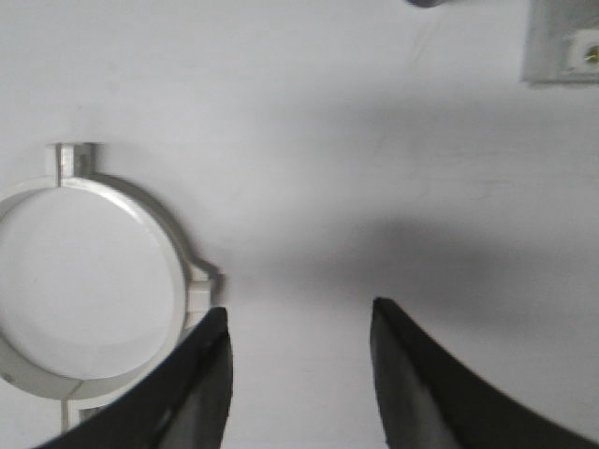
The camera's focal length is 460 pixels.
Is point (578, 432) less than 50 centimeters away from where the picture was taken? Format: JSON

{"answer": true}

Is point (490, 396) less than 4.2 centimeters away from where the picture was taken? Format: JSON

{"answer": false}

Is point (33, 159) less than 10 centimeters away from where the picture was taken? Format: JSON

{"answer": false}

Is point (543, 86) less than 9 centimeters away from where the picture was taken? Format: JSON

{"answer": false}

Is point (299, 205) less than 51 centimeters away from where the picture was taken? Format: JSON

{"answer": true}

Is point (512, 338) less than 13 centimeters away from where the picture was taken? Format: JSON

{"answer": false}

